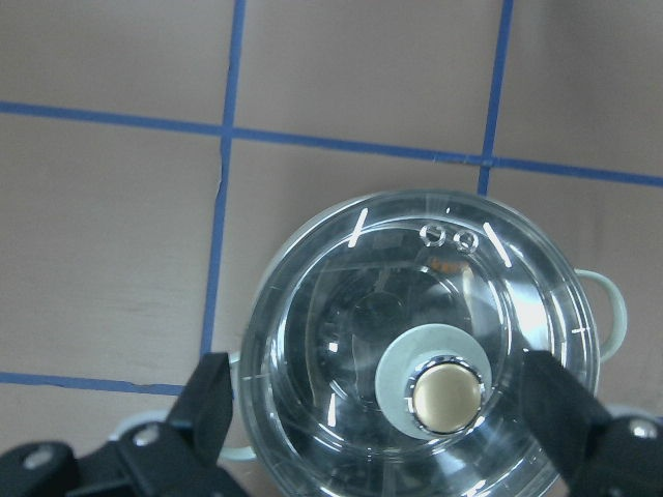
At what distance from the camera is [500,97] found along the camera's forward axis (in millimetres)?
455

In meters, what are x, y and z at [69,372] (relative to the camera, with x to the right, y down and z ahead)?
(-0.245, 0.114, 0.438)

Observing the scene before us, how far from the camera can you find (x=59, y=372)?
1.434ft

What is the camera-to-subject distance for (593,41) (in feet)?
1.50

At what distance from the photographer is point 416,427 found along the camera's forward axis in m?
0.27

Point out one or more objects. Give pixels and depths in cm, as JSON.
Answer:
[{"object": "gold lid knob", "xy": [448, 395], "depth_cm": 26.2}]

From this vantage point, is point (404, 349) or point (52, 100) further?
point (52, 100)

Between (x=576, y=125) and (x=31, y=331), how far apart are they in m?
0.54

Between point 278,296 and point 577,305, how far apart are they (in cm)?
20.1

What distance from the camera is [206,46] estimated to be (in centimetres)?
43.3

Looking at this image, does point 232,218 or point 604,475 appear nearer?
point 604,475

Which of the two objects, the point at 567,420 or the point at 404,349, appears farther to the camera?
the point at 404,349

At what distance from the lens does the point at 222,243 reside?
443 millimetres

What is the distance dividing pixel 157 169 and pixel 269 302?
20.0 cm

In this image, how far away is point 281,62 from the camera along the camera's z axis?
438mm

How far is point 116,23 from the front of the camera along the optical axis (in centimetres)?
42.6

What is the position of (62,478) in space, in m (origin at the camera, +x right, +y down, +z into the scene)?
(-0.052, 0.044, 0.091)

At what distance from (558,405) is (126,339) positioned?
0.41m
